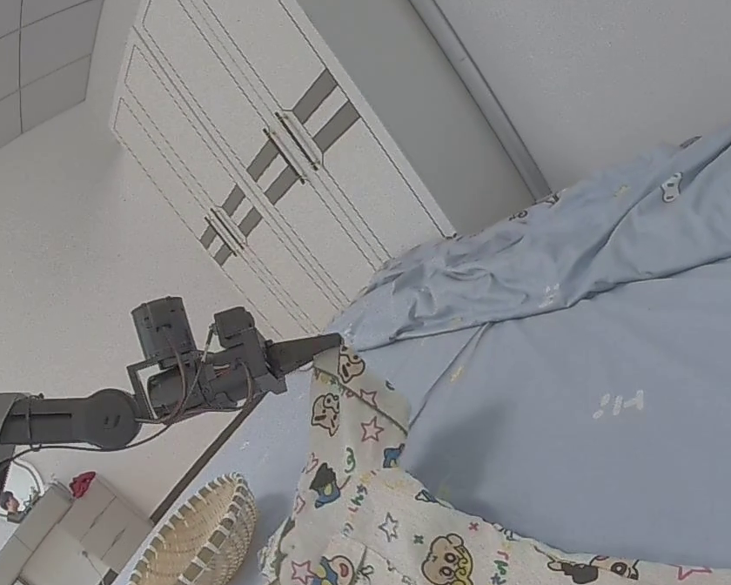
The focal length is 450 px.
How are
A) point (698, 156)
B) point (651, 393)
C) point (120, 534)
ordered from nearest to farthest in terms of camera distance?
point (651, 393) → point (698, 156) → point (120, 534)

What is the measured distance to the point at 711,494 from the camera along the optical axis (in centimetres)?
21.5

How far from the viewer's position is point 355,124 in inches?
56.42

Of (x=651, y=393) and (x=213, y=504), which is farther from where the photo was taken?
(x=213, y=504)

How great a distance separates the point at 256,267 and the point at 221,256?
0.934 feet

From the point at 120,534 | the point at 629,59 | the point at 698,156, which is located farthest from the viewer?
the point at 120,534

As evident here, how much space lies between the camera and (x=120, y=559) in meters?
2.557

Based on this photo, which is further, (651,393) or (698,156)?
(698,156)

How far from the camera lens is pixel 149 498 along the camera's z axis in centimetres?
297.7

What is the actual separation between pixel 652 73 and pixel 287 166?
1.295 meters

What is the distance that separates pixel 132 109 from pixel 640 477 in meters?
2.549

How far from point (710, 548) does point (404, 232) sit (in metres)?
1.450

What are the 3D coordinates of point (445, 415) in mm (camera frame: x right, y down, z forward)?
(98, 157, 565)

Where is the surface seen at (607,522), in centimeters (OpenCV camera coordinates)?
(16.4, 16.2, 26.0)

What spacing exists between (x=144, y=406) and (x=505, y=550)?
1.113 feet

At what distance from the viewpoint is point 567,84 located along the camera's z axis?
140.0 centimetres

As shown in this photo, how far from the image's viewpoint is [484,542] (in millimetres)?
295

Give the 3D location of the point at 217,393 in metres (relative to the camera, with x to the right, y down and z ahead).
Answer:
(-0.136, 0.087, 0.415)

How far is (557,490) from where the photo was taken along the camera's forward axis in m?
0.323

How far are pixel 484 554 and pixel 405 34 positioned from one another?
1.663 metres

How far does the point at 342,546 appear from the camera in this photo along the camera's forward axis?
385mm

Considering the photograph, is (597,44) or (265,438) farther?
(597,44)

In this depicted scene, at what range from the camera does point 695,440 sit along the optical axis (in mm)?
257
